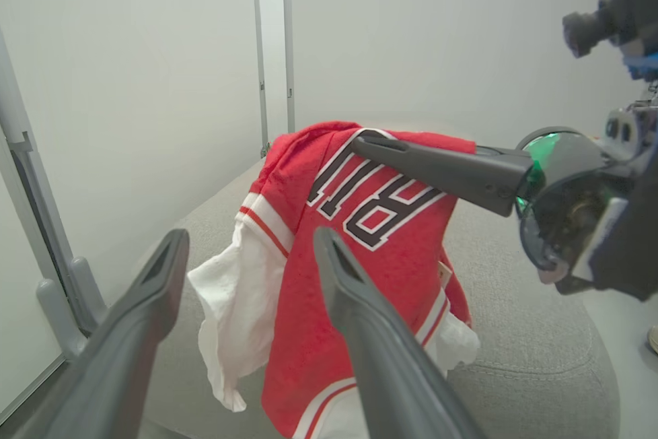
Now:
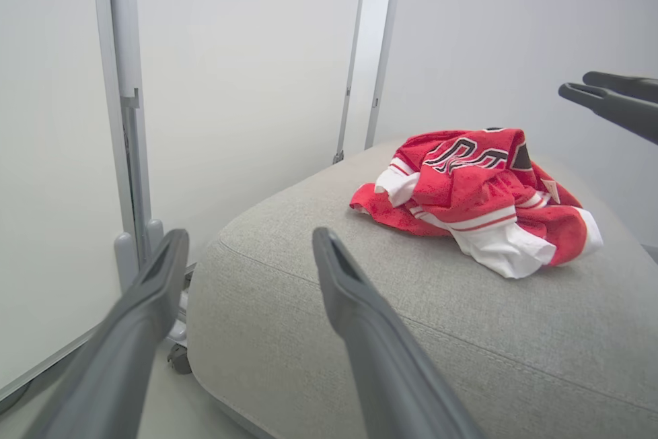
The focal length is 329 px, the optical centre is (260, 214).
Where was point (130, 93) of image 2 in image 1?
[19, 138]
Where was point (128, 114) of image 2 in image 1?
[22, 158]
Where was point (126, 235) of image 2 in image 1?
[47, 281]
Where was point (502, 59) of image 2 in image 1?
[393, 39]
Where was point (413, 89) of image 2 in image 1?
[320, 76]
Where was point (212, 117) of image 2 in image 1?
[119, 141]
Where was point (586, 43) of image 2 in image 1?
[462, 15]
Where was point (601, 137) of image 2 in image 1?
[488, 98]
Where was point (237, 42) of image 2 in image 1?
[130, 60]
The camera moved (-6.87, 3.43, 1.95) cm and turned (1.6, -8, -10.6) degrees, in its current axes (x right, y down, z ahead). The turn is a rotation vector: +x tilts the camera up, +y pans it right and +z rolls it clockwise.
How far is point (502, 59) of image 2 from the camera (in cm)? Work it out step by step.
In image 1: (393, 39)
Lens distortion: too large to triangulate
Depth by eye ~ 100.3 cm
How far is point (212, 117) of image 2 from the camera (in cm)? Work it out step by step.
In image 1: (119, 141)
Lens distortion: small
Corrected for the turn = (119, 141) rotated by (-1.6, 8, 10.6) degrees = (185, 134)
Disparity in x = 185 - 212 = -27 px
Pixels from centre = 185 - 260 = -75 px
Depth = (focal length * move right - pixels from centre * move ahead) / disparity = (329 * (-6.87) - (-75) * 1.95) / (-27) = (-2260.23 - (-146.25)) / (-27) = -2113.98 / (-27) = 78.3 cm
